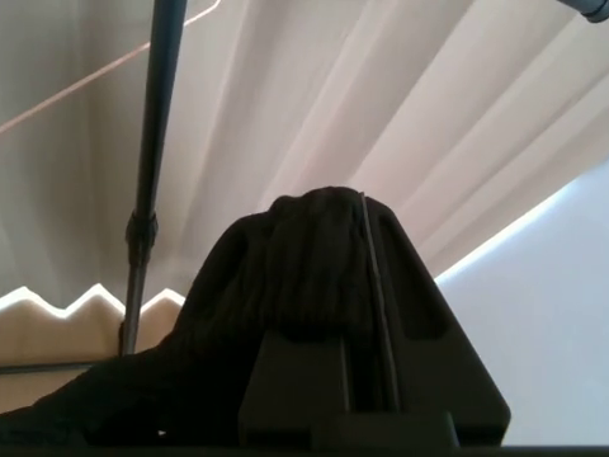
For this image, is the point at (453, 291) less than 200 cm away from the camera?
Yes

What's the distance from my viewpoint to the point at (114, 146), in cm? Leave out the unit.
71.9

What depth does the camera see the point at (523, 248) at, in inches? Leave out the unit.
40.9

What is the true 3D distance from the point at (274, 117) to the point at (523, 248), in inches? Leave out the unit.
28.9

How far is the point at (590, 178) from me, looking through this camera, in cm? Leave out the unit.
90.1

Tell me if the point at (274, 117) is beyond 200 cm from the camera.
No

